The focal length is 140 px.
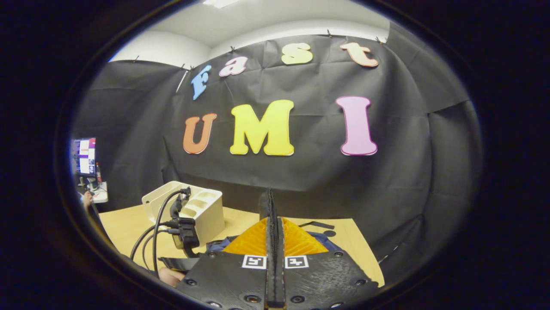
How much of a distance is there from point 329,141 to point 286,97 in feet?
1.048

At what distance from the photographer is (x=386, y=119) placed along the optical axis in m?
0.424

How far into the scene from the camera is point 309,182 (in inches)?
23.07

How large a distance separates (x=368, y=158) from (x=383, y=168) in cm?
9.4

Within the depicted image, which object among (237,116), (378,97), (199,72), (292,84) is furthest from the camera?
(199,72)

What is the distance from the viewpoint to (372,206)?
508 millimetres

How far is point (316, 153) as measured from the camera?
22.01 inches

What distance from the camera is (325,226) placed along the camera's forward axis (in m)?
0.570

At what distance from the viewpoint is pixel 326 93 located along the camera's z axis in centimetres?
53.2

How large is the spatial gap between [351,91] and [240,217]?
2.907ft

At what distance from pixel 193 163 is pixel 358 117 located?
3.209 ft

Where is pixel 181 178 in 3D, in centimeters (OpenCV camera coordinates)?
(-67.5, 8.2, 90.7)

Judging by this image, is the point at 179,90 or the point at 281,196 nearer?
the point at 281,196

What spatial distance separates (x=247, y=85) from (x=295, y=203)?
77.6cm

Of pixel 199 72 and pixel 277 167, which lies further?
pixel 199 72

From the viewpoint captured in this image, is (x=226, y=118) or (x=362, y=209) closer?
(x=362, y=209)

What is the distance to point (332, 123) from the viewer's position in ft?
1.714

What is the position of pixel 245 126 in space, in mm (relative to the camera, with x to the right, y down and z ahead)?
(-135, -245, 697)

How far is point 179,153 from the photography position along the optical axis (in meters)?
0.900

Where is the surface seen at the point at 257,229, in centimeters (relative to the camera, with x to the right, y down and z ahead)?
(-1.2, 6.1, 11.4)

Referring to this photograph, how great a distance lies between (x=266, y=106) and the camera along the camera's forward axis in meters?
0.647

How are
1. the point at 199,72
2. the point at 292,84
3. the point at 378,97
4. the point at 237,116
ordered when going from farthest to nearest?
1. the point at 199,72
2. the point at 237,116
3. the point at 292,84
4. the point at 378,97

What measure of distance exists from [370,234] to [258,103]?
0.961 meters
